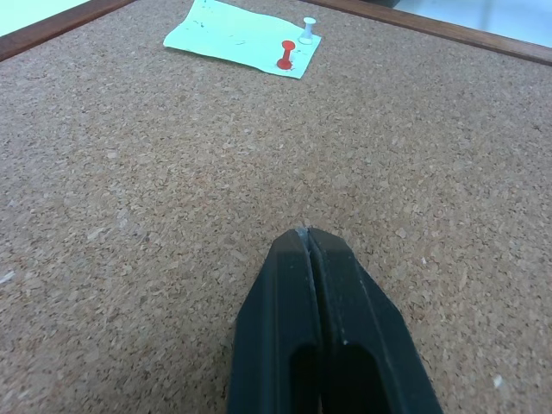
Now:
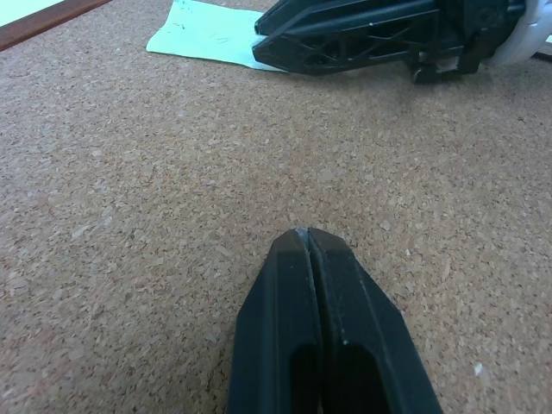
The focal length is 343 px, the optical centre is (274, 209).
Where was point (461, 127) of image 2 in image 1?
[476, 135]
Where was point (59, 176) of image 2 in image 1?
[74, 177]
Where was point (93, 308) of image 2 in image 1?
[108, 310]
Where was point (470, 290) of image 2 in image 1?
[488, 300]
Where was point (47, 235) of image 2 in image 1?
[63, 236]
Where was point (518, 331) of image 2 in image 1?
[538, 344]
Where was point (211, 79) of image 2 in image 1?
[225, 84]
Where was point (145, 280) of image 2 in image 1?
[160, 284]
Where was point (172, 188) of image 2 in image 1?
[186, 191]
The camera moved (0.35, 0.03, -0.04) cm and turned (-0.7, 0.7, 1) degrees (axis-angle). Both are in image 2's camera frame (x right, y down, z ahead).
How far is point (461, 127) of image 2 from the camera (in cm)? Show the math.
Same point in image 1: (476, 135)
Lens distortion: small
Corrected for the turn = (476, 135) rotated by (0.7, -0.7, -1) degrees = (470, 128)
Parallax in x = 470 − 461 = 9 px, too small to triangulate
Depth by eye ≈ 14.5 cm
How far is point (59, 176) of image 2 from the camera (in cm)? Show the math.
Same point in image 1: (74, 177)
Lens distortion: small
Corrected for the turn = (74, 177) rotated by (0.7, -0.7, -1) degrees = (68, 176)
Parallax in x = 68 − 59 = 9 px, too small to triangulate
Depth by eye ≈ 11.9 cm
